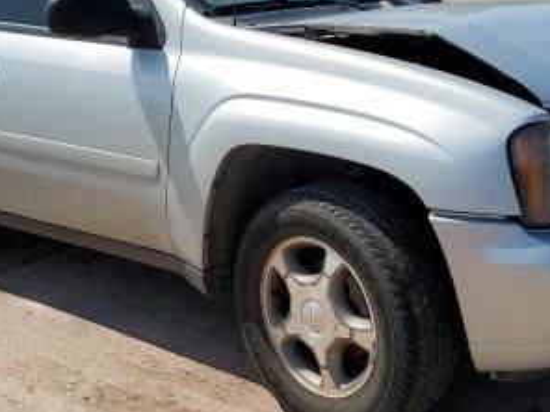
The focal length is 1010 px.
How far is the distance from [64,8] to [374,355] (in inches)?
61.0

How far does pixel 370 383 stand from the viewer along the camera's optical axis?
323cm

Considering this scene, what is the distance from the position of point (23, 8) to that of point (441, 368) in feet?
7.41

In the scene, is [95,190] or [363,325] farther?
[95,190]

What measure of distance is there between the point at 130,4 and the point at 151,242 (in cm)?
90

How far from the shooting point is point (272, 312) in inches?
138

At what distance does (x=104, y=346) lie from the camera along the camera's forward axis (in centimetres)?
423

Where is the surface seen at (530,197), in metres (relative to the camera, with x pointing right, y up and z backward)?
(0.73, 0.02, -2.90)

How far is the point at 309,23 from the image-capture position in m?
3.63

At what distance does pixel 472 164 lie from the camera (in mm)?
2895

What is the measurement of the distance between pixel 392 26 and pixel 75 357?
187 cm

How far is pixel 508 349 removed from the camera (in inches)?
118

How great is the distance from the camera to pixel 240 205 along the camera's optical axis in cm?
364

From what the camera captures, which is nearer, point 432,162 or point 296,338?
point 432,162

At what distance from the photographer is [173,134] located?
142 inches

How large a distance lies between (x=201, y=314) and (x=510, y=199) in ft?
6.56

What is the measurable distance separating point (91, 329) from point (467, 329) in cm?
193

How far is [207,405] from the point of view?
3.71 m

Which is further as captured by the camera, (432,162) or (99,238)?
(99,238)

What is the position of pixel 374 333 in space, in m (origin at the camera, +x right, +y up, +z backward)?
(0.31, -0.39, -3.19)

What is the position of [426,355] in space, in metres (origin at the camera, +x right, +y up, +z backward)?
(0.45, -0.45, -3.09)
